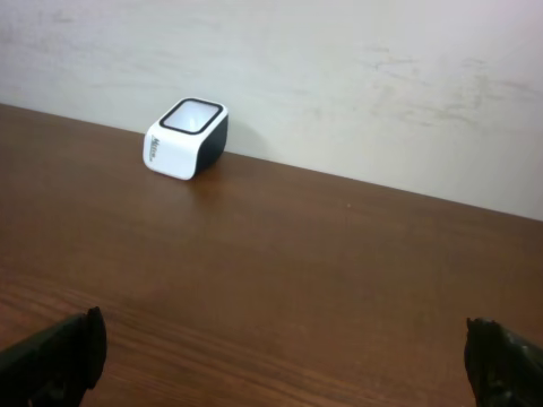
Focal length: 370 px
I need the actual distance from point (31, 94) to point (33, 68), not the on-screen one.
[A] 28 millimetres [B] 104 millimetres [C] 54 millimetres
[C] 54 millimetres
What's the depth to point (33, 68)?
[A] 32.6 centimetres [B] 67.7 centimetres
[B] 67.7 centimetres
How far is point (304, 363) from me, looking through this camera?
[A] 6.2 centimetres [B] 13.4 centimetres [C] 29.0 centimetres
[C] 29.0 centimetres
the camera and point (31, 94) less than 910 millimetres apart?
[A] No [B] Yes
[B] Yes
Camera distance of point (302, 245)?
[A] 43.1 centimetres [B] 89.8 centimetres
[A] 43.1 centimetres
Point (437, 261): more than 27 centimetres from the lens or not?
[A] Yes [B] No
[A] Yes
